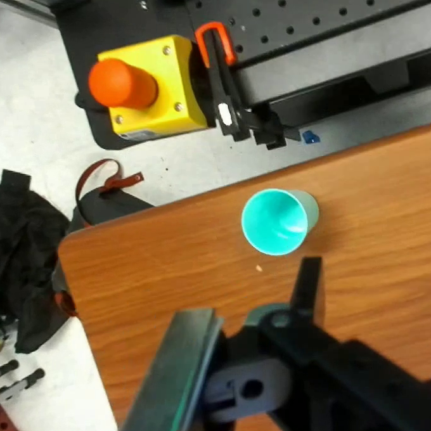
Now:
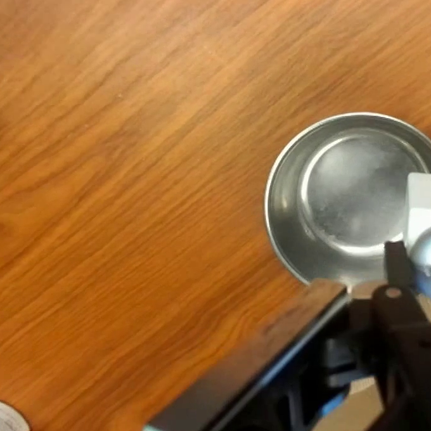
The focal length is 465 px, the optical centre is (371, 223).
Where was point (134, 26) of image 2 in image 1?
out of view
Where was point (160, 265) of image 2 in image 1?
hidden
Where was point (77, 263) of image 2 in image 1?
hidden
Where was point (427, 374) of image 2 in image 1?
on the gripper
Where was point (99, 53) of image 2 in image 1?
out of view
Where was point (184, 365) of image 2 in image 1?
out of view
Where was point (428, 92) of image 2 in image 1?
out of view
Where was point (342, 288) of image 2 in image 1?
moved
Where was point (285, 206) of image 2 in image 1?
out of view
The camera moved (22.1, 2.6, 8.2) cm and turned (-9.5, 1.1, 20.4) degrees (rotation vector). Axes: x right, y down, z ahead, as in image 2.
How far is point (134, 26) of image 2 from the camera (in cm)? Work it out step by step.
Same point in image 1: out of view, so can't triangulate
Estimated depth ≈ 30.0 cm
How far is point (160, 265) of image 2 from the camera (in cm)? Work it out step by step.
Same point in image 1: hidden, so can't triangulate
Estimated depth ≈ 35.2 cm
